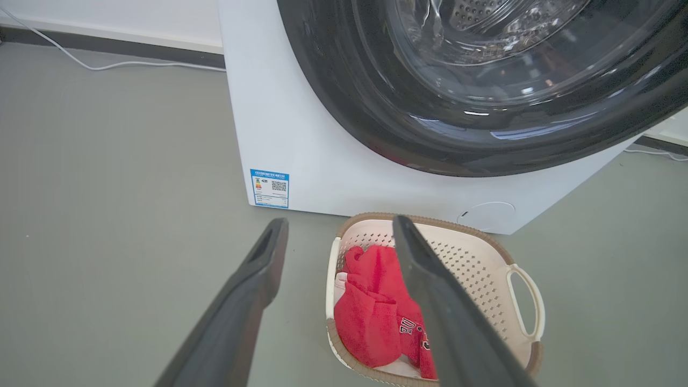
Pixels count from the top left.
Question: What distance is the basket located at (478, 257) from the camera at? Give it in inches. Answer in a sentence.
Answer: Relative to the camera, the basket located at (478, 257) sits at a depth of 17 inches.

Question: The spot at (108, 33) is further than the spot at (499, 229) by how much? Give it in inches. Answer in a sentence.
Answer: The spot at (108, 33) sits deeper in the scene than the spot at (499, 229), by 9 inches.

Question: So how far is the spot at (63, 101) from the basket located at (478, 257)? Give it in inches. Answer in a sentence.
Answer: The distance from the spot at (63, 101) to the basket located at (478, 257) is 41 inches.

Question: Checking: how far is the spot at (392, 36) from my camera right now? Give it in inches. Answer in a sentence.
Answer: The spot at (392, 36) has a depth from the camera of 11 inches.

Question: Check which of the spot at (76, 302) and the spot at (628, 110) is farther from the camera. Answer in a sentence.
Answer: As for the spot at (76, 302) and the spot at (628, 110), the farther away is the spot at (76, 302).

